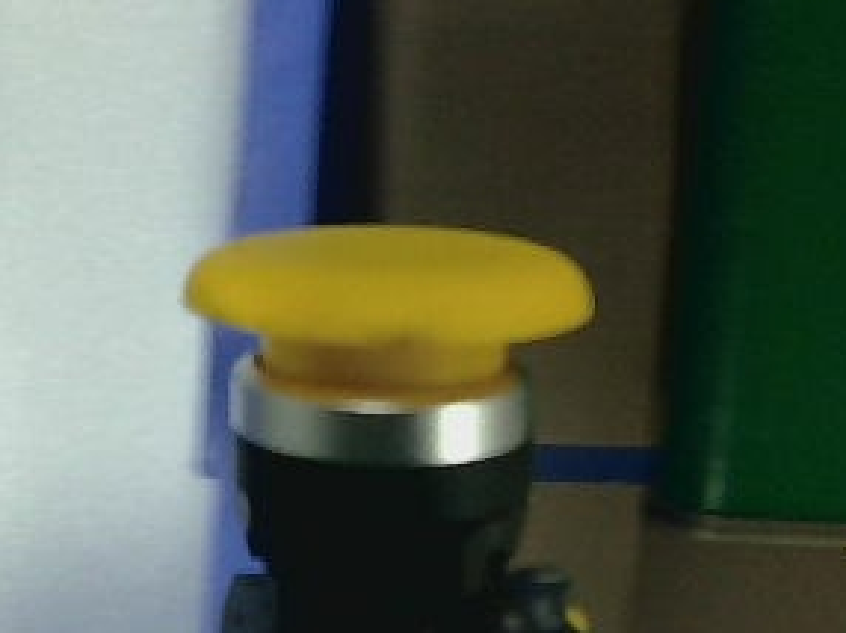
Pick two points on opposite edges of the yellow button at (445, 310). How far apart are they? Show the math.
Physical span ≈ 4.0 cm
Opposite edges: (196, 310), (590, 310)
Apparent span = 590 − 196 = 394 px
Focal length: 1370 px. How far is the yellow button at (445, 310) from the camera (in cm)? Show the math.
Distance = focal length × physical span / apparent span = 1370 × 4.0 / 394 = 13.9 cm
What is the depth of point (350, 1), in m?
0.348
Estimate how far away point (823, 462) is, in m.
0.292
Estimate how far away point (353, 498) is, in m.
0.127
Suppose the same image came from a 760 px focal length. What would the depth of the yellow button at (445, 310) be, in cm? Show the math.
Distance = focal length × physical span / apparent span = 760 × 4.0 / 394 = 7.7 cm
